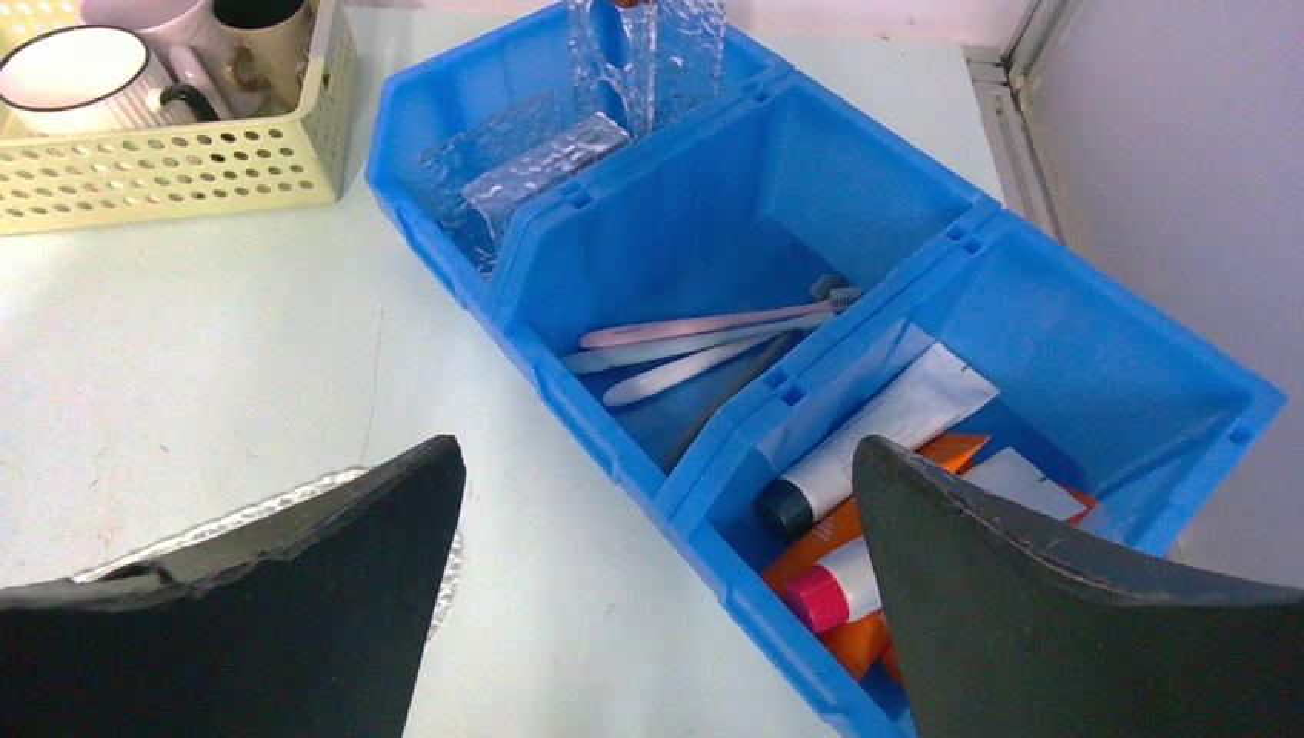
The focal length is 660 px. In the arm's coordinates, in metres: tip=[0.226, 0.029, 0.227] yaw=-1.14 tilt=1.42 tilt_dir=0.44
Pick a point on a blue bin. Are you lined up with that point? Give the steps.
Blue bin: pixel (1124, 408)
Going straight down, the gripper lands at: (663, 627)
Error right in the image: about 0.245 m
Error up in the image: about 0.101 m
Image right, in the arm's axes = (cos(yaw), sin(yaw)) = (cos(-1.14), sin(-1.14)) = (0.418, -0.909)
Image up, in the arm's axes = (-sin(yaw), cos(yaw)) = (0.909, 0.418)
Move = error right * image right + error up * image up = 0.245 * (0.418, -0.909) + 0.101 * (0.909, 0.418) = (0.194, -0.180) m
Target = tip + move = (0.226, 0.029) + (0.194, -0.180) = (0.420, -0.151) m
Distance to move = sqrt(0.194^2 + (-0.180)^2) = 0.265 m
Lined up (within 0.02 m)? 0.265 >= 0.02, so no
